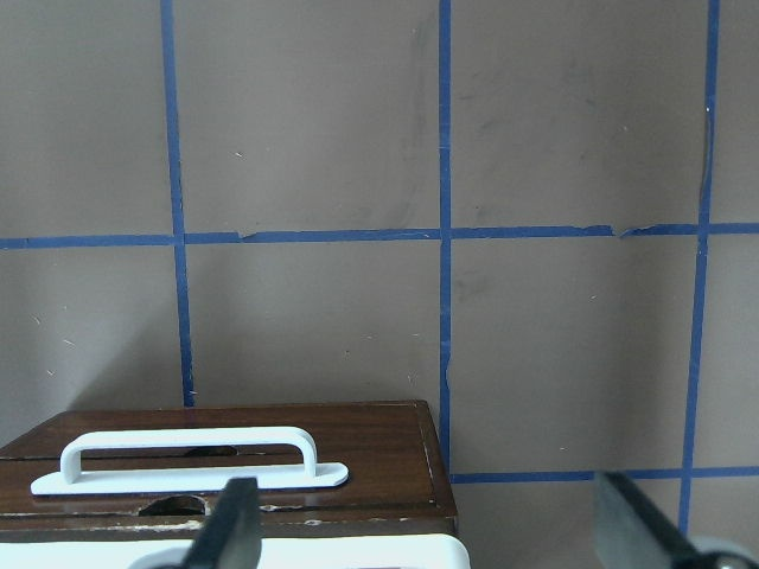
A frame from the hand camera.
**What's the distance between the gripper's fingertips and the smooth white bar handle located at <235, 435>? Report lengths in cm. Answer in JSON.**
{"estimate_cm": 24.1}

